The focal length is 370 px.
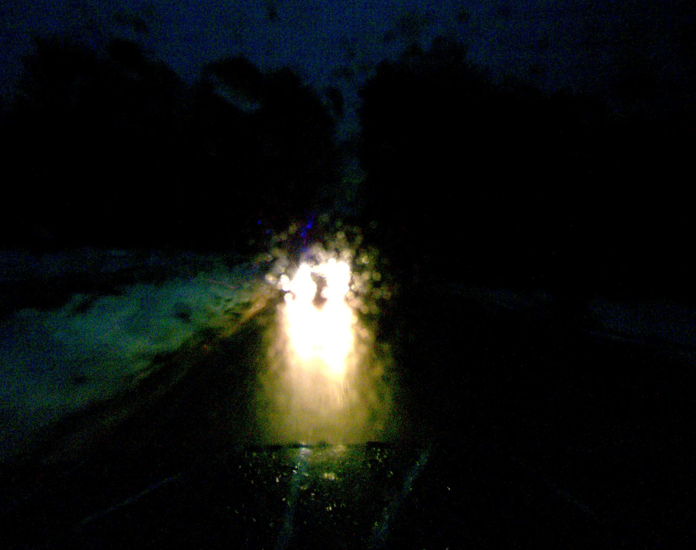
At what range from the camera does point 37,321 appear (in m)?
4.53

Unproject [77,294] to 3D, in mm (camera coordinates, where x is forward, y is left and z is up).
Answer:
(5537, 4457, -328)

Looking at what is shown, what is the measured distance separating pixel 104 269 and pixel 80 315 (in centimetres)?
559

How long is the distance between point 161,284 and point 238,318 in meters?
2.15

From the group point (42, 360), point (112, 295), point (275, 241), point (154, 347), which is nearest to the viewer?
point (42, 360)

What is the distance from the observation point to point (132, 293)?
7207mm

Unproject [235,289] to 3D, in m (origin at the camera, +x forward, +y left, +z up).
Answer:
(12.22, 3.93, -0.51)

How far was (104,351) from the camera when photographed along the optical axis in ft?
15.0

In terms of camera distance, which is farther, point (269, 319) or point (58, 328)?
point (269, 319)

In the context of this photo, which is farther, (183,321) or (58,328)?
(183,321)

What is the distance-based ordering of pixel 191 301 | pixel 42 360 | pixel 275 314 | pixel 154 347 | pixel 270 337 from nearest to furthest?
pixel 42 360, pixel 154 347, pixel 270 337, pixel 191 301, pixel 275 314

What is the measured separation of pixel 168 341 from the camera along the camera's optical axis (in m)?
5.72

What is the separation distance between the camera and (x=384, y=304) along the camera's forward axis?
12436 millimetres

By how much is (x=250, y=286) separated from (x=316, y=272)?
124 inches

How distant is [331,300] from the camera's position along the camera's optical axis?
13.7 meters

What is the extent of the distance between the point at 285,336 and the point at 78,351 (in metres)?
3.93

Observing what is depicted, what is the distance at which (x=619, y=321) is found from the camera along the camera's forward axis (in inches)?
651

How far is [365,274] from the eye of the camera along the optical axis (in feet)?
101

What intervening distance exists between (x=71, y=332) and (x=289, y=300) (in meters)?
9.40

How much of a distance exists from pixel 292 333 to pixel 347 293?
809cm

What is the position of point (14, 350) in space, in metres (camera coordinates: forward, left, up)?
(3.74, 3.76, -0.85)

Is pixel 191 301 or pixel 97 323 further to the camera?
pixel 191 301

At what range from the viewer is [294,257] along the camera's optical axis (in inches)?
1428
